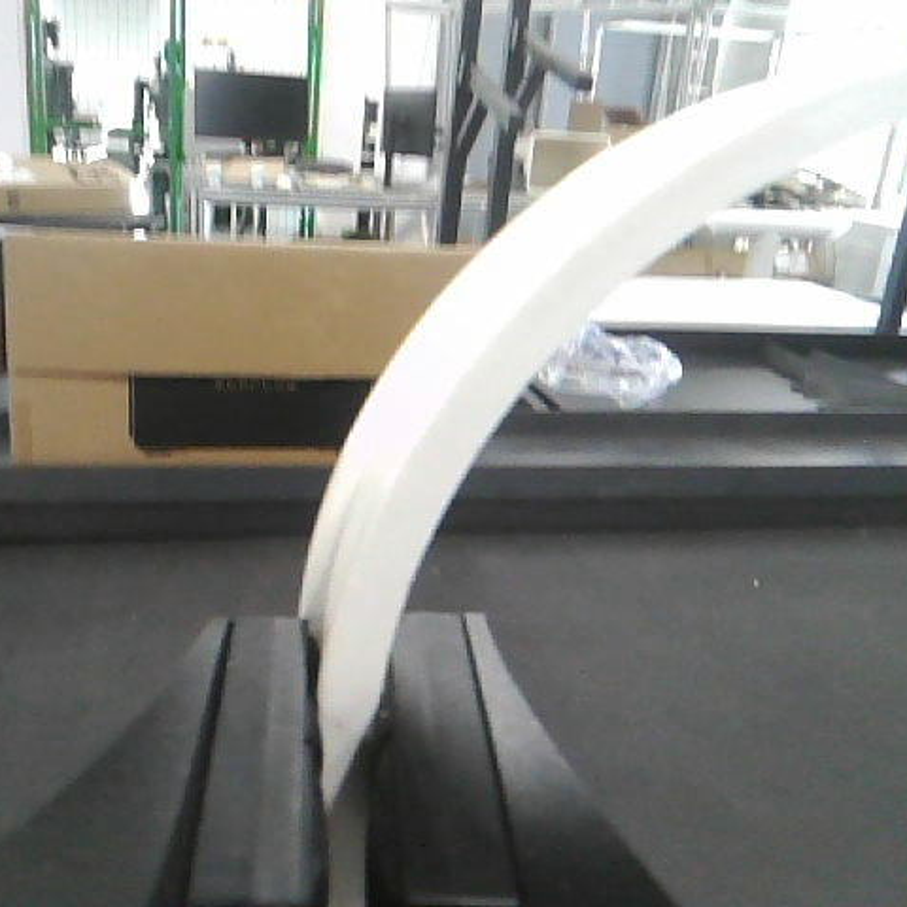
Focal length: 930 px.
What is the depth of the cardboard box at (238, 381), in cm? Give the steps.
Real size ≈ 21.4 cm
Edge pixels: (238, 244), (238, 463)
Apparent size = 463 - 244 = 219 px
Depth = focal length × real size / apparent size = 930 × 21.4 / 219 = 90.9 cm
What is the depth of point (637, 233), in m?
0.09
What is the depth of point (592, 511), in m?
0.99
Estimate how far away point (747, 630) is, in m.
0.83
